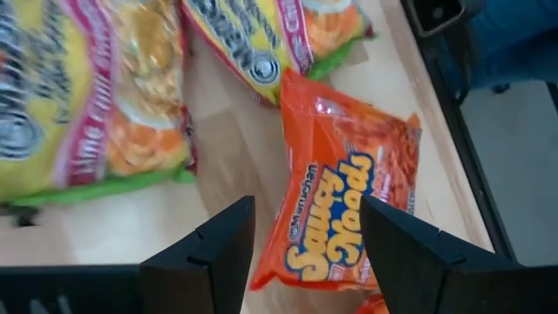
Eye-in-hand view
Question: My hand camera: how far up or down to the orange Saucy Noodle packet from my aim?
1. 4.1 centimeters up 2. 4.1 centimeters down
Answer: 2

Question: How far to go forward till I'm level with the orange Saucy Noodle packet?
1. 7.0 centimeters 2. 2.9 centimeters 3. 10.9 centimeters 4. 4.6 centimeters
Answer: 1

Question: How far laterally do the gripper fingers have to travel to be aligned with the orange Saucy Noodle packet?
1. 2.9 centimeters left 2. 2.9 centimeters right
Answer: 2

